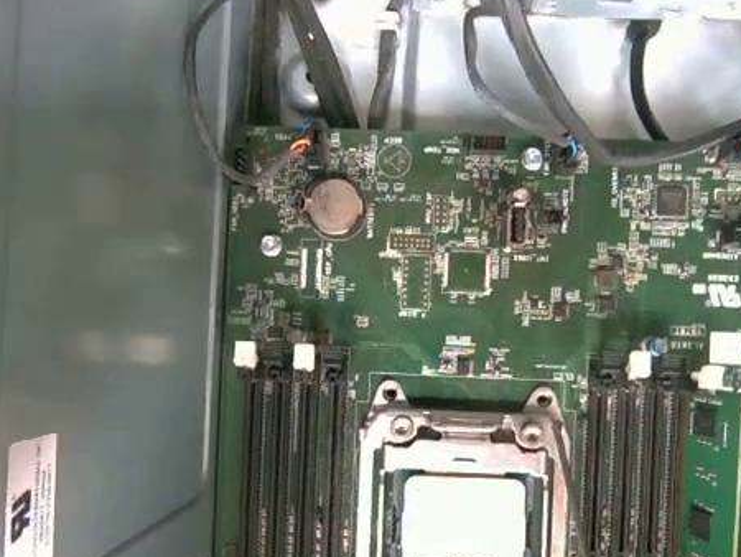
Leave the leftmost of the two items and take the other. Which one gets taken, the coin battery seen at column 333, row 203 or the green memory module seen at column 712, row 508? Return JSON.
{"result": "the green memory module"}
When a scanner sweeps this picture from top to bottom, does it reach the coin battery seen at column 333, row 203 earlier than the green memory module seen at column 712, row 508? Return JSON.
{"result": "yes"}
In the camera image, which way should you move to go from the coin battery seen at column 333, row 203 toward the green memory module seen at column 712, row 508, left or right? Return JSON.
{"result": "right"}
